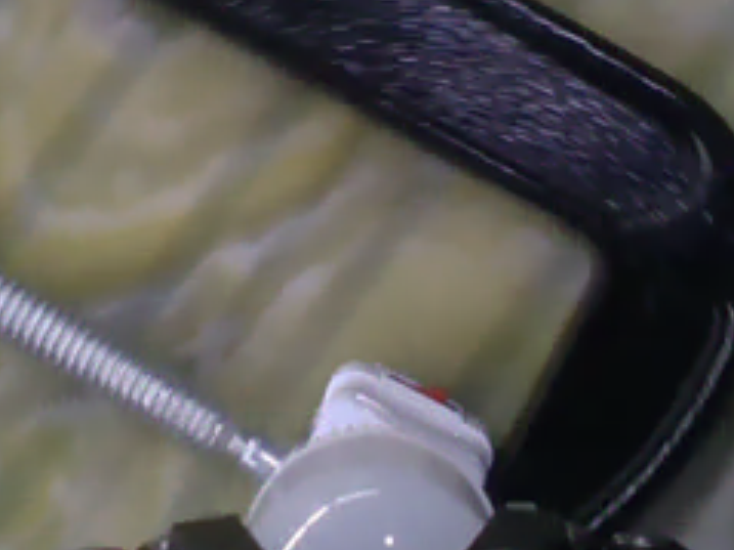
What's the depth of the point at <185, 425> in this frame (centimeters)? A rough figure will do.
33 centimeters

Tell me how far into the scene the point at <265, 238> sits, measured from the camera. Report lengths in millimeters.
347 millimeters

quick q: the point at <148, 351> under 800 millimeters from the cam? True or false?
true

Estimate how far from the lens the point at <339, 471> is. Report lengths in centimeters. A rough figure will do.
23 centimeters

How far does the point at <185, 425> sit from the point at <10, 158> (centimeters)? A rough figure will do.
8 centimeters

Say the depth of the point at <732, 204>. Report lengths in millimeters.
329 millimeters

